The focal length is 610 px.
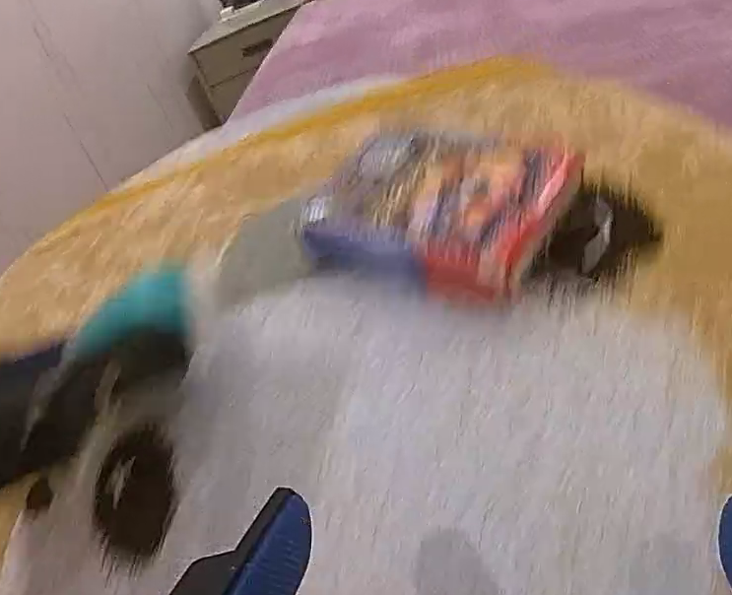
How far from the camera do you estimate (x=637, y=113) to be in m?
0.21

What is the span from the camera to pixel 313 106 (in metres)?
0.32

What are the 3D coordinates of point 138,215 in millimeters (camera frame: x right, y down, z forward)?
(-130, -47, 324)

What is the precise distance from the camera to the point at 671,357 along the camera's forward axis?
0.453 ft

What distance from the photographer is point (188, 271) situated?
26.1 centimetres

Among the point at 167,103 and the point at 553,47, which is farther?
the point at 167,103

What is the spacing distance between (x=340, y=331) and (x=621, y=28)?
70.7 centimetres

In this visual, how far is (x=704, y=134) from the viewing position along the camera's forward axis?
7.43 inches

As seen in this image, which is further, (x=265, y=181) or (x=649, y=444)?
(x=265, y=181)

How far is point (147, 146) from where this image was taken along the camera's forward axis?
171.6 centimetres

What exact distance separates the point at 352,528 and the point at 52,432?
0.255 ft

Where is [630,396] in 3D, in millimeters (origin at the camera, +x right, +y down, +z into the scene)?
(64, 24, 136)

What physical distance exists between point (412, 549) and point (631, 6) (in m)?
0.86

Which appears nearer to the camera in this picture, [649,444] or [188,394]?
[649,444]

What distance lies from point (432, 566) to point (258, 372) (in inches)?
3.65

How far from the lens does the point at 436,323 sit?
180mm

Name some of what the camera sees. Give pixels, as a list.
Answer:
- teal packet (150, 299)

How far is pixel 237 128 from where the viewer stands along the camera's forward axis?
35.6 centimetres
